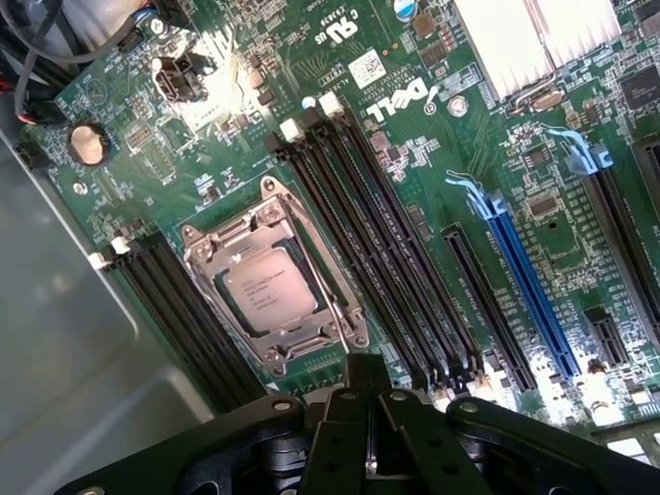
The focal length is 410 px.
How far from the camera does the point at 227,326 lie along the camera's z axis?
23.7 cm

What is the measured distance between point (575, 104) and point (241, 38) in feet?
0.469

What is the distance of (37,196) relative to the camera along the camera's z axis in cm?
22.3

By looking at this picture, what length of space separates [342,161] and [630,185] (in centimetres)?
11.9

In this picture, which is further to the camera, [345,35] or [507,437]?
[345,35]

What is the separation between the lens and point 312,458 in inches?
3.08

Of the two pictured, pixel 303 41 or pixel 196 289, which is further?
pixel 196 289

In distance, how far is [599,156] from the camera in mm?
149

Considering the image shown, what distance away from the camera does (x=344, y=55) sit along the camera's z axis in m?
0.172

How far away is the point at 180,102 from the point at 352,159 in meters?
0.089

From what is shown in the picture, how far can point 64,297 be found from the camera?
8.41 inches

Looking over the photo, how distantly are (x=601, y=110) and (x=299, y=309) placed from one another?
159mm

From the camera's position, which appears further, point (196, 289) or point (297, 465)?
point (196, 289)

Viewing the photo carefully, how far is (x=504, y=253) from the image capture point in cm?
17.6

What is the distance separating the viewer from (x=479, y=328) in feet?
0.657

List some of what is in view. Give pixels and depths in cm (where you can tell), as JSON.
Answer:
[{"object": "cover", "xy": [269, 293], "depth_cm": 21.2}, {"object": "thin lever wire", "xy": [332, 308]}]

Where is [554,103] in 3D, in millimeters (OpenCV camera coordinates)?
(90, -59, 160)

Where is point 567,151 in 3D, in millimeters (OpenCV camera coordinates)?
(98, -41, 165)
